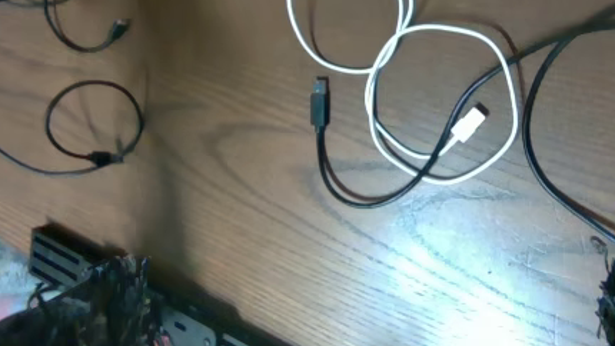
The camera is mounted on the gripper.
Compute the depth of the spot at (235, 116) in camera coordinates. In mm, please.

about 450 millimeters

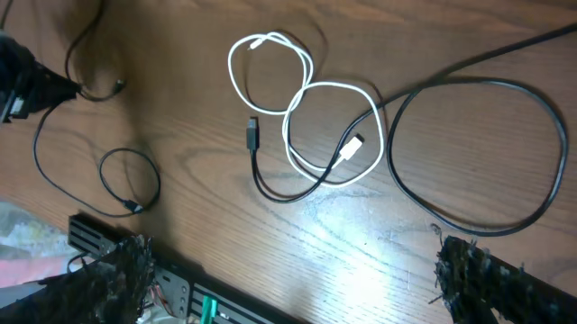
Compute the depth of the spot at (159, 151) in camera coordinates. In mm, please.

about 455 millimeters

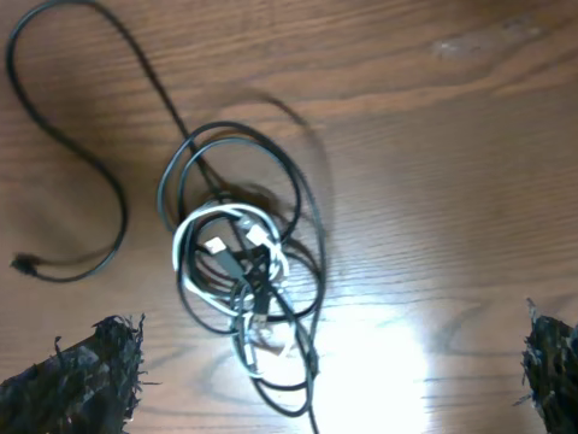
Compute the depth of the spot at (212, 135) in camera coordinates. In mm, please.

about 350 millimeters

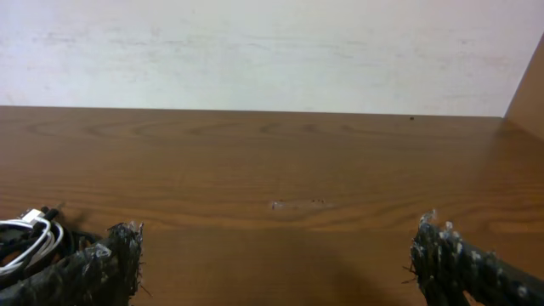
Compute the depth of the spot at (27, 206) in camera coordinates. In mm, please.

about 339 millimeters

